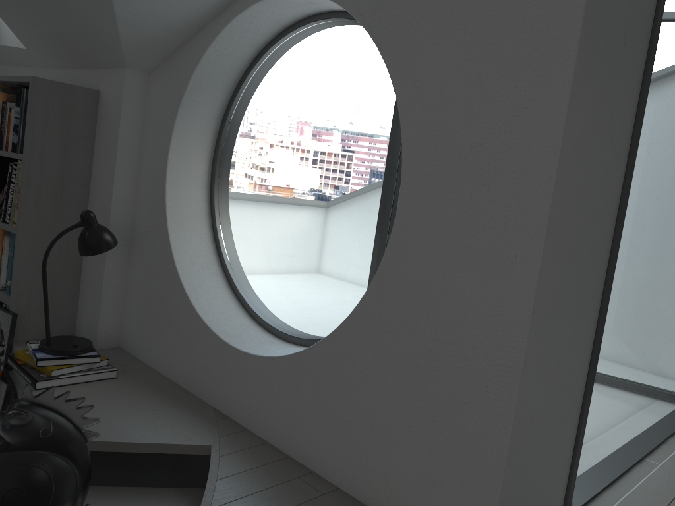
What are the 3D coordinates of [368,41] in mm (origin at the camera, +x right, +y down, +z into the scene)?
(1629, -10294, 31047)

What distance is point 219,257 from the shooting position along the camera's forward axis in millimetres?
3019

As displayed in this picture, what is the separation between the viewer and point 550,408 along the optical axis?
180 cm

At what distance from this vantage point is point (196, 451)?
7.26ft

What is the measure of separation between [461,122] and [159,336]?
1.90 meters

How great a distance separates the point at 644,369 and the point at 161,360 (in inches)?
952

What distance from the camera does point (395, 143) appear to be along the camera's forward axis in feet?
63.7

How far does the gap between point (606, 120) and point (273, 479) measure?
1598 mm

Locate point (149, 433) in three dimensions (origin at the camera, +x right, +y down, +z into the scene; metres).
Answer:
(-0.72, 0.76, 2.25)

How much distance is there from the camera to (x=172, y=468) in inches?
86.6

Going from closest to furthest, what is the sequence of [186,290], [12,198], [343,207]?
[186,290]
[12,198]
[343,207]

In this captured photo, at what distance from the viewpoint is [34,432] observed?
1567mm

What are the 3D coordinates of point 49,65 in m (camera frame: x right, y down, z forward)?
(-1.68, -0.99, 3.41)

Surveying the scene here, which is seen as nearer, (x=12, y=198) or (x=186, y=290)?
(x=186, y=290)

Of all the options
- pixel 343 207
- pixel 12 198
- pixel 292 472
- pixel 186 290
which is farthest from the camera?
pixel 343 207

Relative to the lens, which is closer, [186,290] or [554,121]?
[554,121]

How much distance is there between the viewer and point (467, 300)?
1.72 metres

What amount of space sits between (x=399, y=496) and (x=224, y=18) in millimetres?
2071

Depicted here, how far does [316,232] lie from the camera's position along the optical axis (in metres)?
22.4

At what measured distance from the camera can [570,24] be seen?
1531 mm

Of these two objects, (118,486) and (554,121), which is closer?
(554,121)

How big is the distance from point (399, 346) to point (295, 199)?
66.2ft

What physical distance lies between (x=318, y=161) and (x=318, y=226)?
9.98m
